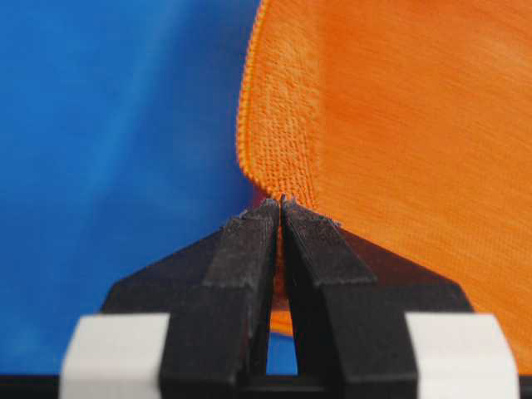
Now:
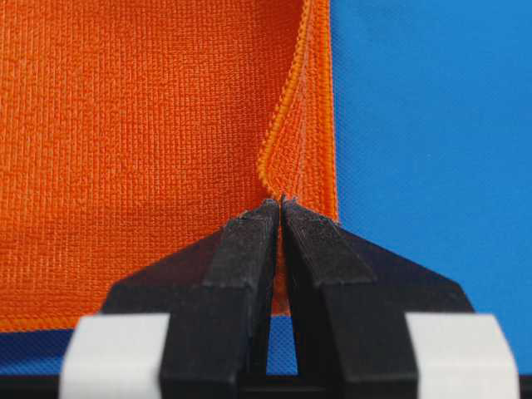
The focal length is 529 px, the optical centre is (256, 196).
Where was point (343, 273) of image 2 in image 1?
on the gripper
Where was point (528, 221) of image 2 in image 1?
out of view
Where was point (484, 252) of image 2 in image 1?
out of view
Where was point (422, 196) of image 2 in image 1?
out of view
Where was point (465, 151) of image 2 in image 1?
out of view
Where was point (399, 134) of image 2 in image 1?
out of view
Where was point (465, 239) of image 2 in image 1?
out of view
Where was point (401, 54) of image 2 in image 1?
out of view
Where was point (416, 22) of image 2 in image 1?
out of view
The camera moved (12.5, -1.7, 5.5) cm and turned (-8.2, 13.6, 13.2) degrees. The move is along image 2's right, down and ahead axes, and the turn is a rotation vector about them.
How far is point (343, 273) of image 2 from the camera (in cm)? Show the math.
In image 1: it moves with the camera, so can't triangulate
Estimated depth ≈ 8.5 cm
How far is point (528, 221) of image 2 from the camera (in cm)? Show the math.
In image 1: out of view, so can't triangulate
Estimated depth ≈ 21.1 cm
